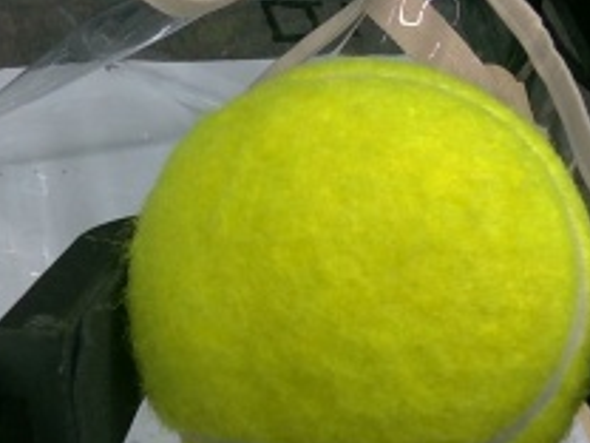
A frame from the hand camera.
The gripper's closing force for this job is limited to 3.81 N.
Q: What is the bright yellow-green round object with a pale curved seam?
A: A tennis ball
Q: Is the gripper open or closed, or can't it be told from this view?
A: Can't be told
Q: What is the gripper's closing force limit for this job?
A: 3.81 N
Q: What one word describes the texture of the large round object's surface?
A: Fuzzy
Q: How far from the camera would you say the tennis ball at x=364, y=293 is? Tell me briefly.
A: It's about 68 mm away.
